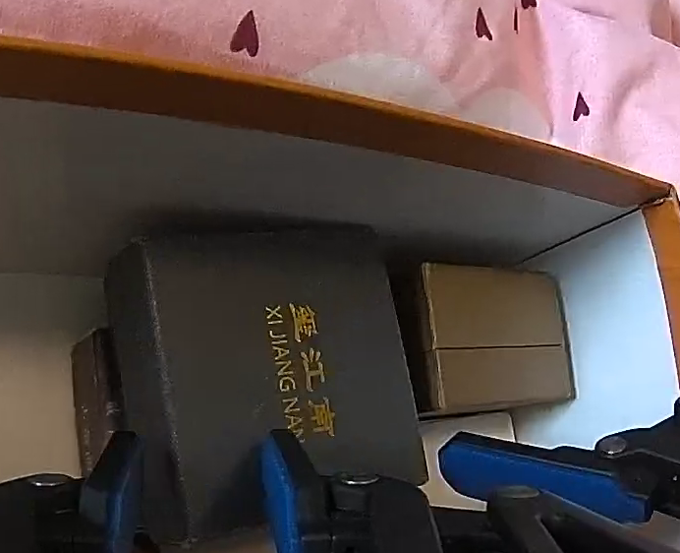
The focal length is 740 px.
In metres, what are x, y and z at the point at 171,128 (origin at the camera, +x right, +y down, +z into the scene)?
(-0.031, -0.028, 0.133)

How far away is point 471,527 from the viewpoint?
0.325 feet

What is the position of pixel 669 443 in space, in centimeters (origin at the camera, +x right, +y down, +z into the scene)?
(8.3, 4.0, 16.7)

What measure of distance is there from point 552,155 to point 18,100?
123mm

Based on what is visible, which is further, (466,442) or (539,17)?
(539,17)

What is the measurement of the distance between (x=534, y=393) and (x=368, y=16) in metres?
0.15

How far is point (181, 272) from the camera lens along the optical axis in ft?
0.56

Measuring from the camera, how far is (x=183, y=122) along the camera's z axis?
0.13 metres

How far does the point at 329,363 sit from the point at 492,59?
175 mm

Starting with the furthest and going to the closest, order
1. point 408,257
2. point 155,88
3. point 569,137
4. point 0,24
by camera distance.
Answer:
point 569,137 > point 408,257 > point 0,24 > point 155,88

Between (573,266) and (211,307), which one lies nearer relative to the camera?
(211,307)

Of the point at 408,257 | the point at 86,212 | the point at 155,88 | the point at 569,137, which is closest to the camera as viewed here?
the point at 155,88

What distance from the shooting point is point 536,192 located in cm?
19.5

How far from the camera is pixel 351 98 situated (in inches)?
5.36

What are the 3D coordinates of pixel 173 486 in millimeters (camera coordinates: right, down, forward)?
(-36, 47, 157)

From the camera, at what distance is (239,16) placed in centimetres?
23.0

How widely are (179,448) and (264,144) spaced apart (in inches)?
2.72

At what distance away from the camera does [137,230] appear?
179 mm

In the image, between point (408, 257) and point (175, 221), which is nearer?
point (175, 221)

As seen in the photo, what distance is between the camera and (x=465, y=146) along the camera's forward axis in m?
0.16

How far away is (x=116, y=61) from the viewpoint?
0.11 meters

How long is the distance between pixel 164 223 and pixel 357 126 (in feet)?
0.20
